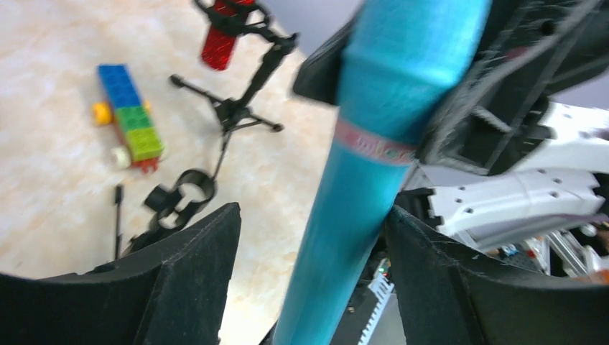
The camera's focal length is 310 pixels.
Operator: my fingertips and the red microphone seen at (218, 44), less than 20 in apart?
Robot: yes
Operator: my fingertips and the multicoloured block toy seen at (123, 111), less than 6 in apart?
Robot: no
